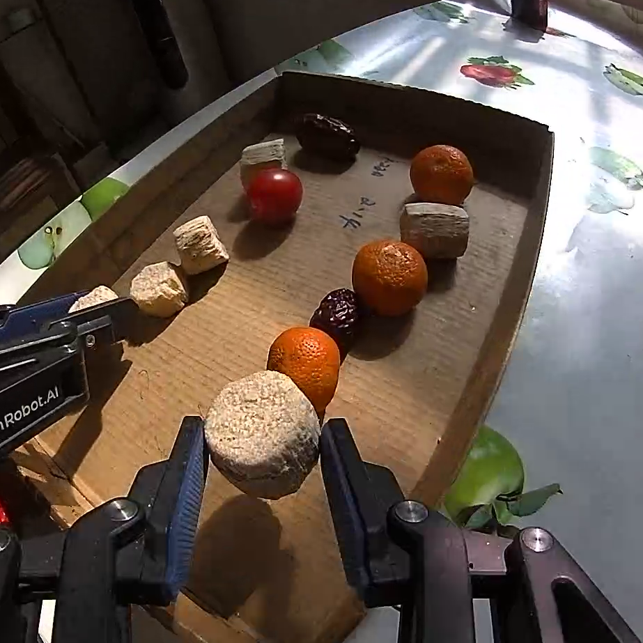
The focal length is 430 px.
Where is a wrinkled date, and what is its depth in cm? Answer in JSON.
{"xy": [322, 136], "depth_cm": 25.1}
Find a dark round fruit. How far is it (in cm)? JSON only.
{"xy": [338, 315], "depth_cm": 17.2}
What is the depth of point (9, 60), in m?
1.325
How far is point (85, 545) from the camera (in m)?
0.066
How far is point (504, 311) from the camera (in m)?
0.162
